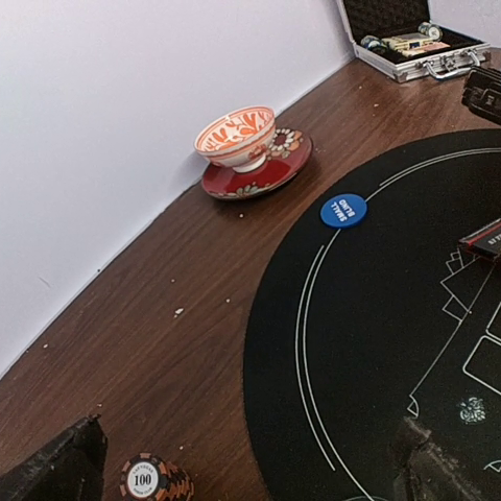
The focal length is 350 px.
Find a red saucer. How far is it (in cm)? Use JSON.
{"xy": [289, 153], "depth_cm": 45.5}
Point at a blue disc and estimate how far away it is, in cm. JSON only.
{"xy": [342, 211], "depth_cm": 34.6}
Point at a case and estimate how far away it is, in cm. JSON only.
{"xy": [384, 18], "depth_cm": 58.6}
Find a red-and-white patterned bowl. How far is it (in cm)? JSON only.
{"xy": [224, 136], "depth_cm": 48.9}
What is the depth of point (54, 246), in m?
0.441
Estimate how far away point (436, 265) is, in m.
0.264
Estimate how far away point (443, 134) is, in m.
0.370
